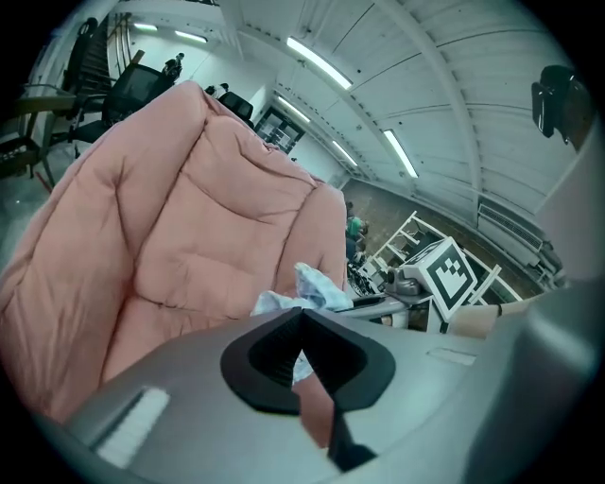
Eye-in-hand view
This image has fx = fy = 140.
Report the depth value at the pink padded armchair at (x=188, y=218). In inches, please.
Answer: Maybe 11.4 inches.
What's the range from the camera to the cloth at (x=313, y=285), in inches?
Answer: Maybe 7.0 inches.
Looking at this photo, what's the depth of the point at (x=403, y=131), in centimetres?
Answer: It's 209.7 centimetres away.
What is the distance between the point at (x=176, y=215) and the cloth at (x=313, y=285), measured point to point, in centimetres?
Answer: Roughly 33.9 centimetres.
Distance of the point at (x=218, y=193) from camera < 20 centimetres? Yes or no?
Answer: No.
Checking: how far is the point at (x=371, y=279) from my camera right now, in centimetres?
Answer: It's roughly 309.7 centimetres from the lens.
